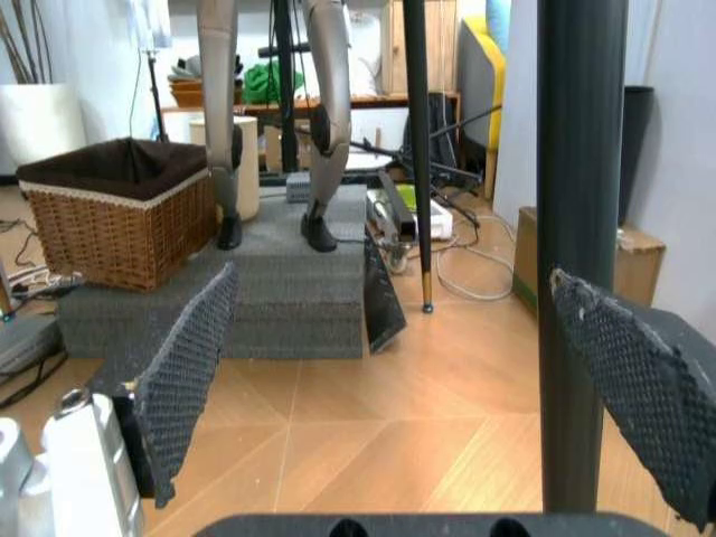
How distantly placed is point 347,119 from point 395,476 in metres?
0.63

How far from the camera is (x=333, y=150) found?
3.043ft

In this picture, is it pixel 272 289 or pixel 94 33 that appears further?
pixel 94 33

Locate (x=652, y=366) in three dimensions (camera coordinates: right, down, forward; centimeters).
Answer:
(6.9, 1.7, 8.3)

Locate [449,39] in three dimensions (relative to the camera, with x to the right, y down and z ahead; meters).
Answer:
(0.548, -0.993, 2.076)

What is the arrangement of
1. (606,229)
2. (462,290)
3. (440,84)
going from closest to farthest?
(606,229), (462,290), (440,84)

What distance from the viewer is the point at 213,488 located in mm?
606

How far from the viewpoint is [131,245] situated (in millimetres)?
879

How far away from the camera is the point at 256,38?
2.30m

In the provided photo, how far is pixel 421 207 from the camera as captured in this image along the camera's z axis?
0.93m

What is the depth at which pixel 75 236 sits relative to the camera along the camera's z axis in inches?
34.64

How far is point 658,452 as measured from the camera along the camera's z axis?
0.08m

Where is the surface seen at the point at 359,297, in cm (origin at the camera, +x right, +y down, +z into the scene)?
(1.2, 5.1, 86.7)

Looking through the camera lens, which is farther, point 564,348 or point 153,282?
point 153,282

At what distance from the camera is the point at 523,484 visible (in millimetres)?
598

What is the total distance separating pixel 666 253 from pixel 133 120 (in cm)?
284.8

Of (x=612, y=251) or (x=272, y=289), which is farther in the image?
(x=272, y=289)

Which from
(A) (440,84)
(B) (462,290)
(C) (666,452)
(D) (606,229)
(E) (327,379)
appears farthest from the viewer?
(A) (440,84)

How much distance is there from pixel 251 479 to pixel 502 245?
115.9 cm

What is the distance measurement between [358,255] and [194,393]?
0.98 m

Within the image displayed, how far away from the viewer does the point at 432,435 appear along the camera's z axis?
26.89 inches

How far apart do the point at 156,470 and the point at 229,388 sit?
787mm

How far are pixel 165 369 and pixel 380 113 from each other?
7.297 ft
